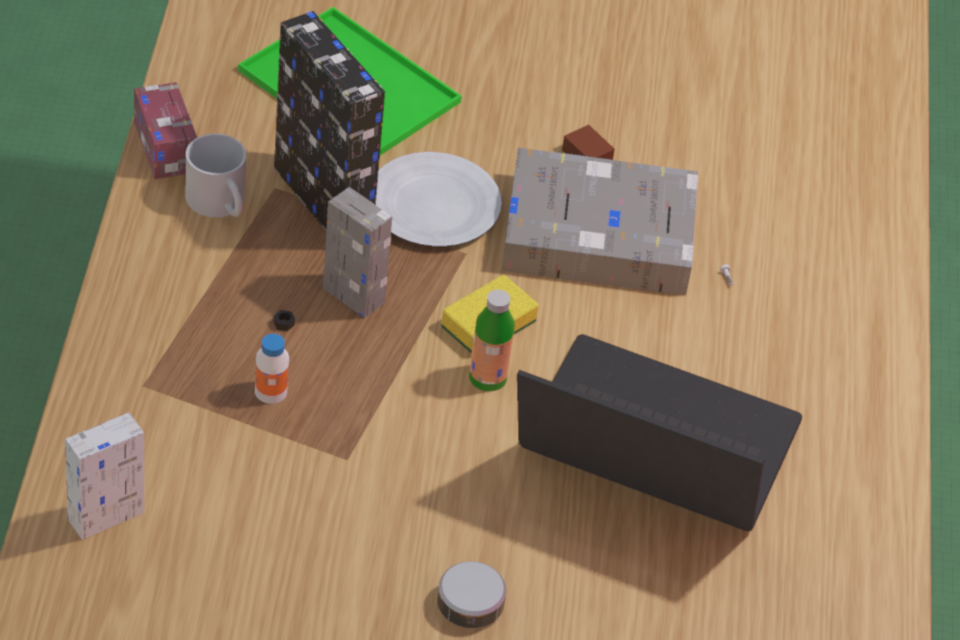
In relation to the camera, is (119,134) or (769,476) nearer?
(769,476)

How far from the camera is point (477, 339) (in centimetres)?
355.9

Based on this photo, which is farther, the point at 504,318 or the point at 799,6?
the point at 799,6

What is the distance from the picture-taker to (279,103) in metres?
3.77

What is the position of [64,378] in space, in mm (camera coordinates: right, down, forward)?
(-553, 78, 3565)

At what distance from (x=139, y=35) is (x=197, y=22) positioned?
1.35m

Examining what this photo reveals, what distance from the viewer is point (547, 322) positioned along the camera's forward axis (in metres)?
3.71

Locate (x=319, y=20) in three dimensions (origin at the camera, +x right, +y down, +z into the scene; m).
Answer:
(-0.221, -0.412, 3.682)

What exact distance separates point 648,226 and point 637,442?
1.584 feet

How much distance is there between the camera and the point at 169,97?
12.662 feet

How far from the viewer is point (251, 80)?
400.2 centimetres

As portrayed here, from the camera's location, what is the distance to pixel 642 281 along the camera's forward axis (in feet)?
12.34

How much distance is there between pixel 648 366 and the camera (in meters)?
3.66

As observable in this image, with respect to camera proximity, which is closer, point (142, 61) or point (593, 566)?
point (593, 566)

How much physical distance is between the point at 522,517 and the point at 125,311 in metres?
0.63

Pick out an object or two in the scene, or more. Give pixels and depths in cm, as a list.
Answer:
- box [325,117]: 366.1 cm
- bottle [272,370]: 351.9 cm

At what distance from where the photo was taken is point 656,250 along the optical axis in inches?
147.57

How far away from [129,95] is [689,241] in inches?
72.17
